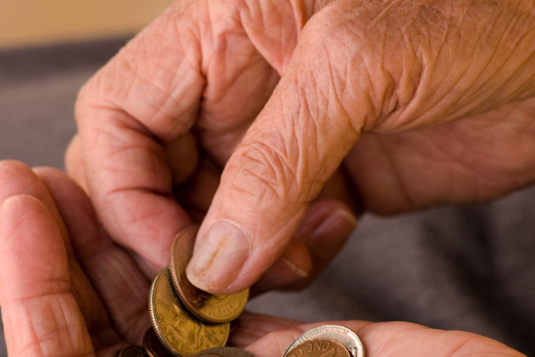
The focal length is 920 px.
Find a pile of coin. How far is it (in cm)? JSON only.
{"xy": [206, 340], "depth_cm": 24.1}
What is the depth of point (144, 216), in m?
0.252
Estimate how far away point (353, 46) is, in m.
0.215
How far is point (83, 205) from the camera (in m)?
0.259
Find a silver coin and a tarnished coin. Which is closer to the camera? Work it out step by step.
Silver coin: at (339, 336), depth ~ 21.7 cm
Tarnished coin: at (196, 295), depth ~ 24.0 cm
Compare the depths: 21.7 < 24.0
Closer to the camera: silver coin
